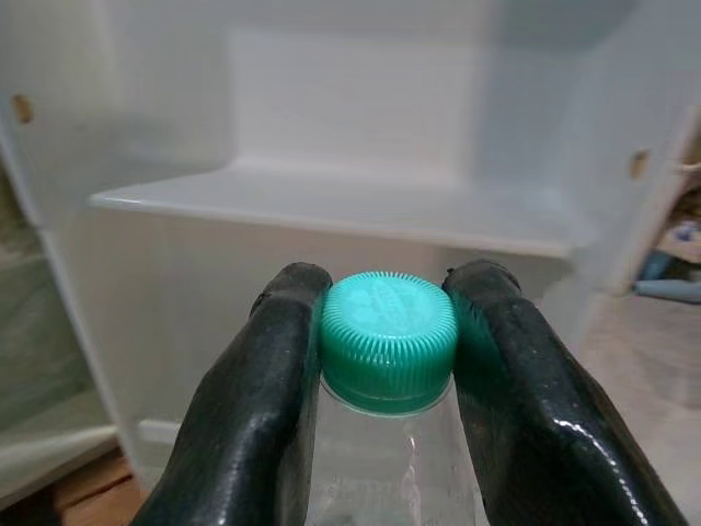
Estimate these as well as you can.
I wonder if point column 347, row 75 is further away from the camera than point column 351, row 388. yes
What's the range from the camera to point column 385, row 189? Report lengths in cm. 29.6 cm
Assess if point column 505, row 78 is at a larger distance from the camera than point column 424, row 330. yes
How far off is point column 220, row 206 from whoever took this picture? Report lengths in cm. 27.2 cm
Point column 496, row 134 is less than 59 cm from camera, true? yes
